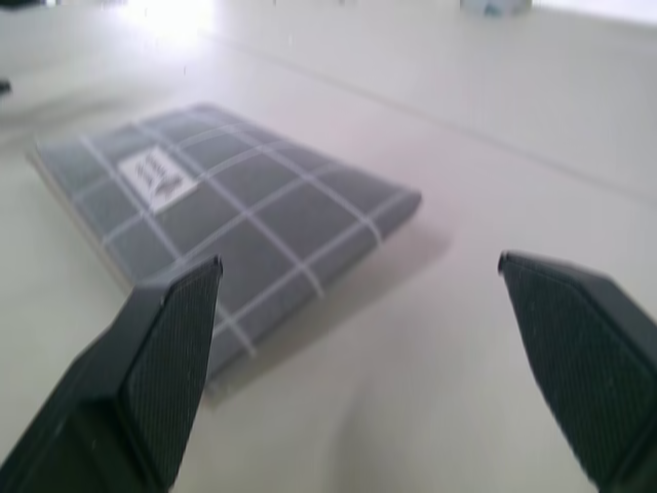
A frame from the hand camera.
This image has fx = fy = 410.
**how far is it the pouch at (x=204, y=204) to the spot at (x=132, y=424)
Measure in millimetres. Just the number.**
154

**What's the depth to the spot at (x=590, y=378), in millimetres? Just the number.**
69

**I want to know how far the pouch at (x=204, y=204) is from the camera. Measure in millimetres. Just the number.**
201

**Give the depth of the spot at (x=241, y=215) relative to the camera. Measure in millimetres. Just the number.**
193

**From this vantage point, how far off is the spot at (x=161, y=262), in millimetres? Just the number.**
178

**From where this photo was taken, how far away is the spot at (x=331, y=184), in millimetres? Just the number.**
206

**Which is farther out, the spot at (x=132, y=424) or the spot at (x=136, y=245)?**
spot at (x=136, y=245)

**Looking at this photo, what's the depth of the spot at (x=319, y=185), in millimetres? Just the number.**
206

